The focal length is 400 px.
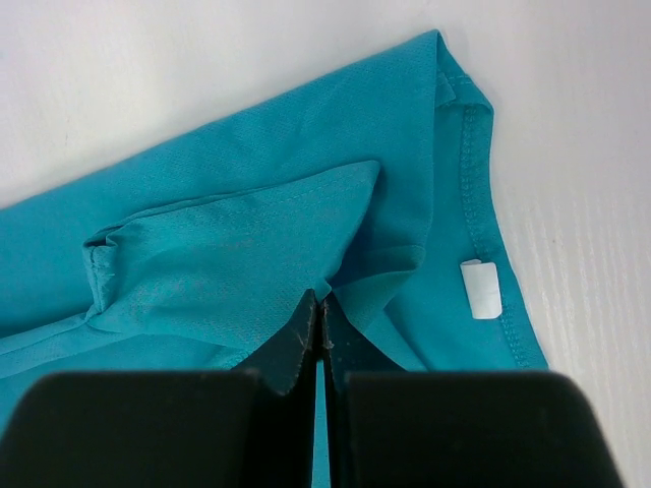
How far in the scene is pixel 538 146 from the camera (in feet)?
0.577

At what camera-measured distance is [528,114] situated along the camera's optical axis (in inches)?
6.87

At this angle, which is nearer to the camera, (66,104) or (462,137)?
(462,137)

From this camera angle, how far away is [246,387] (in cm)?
3.5

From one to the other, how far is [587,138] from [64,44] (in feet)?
0.842

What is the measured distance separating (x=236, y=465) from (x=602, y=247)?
0.652 ft

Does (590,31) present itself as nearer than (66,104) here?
Yes

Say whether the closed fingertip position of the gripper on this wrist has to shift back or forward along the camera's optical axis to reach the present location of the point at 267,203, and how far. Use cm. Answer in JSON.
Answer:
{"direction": "forward", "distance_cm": 3.7}

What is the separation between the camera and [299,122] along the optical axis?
18.1 centimetres

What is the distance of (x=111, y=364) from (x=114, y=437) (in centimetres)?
22.2

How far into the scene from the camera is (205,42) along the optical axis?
19.1 centimetres

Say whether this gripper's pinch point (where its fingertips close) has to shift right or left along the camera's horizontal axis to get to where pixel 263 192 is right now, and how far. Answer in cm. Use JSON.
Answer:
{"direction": "left", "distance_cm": 2.6}

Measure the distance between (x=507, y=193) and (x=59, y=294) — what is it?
9.45 inches

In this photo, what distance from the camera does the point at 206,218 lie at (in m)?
0.187

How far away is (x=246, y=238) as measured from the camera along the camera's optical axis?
0.190m

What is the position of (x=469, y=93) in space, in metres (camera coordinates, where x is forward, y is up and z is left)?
(0.170, 0.065, -0.063)

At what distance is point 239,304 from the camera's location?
0.192m

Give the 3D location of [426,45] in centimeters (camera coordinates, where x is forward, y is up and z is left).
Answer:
(16.5, 8.4, -4.3)

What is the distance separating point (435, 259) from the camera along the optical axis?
183 mm

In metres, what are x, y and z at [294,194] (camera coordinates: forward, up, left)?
(0.183, 0.023, 0.013)

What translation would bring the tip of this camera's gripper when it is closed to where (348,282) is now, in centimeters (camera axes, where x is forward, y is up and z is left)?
(3.7, 0.3, -1.3)

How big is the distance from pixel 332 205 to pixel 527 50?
0.109 meters

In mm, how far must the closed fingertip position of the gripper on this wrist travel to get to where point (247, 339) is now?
60

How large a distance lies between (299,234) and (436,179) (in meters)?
0.066
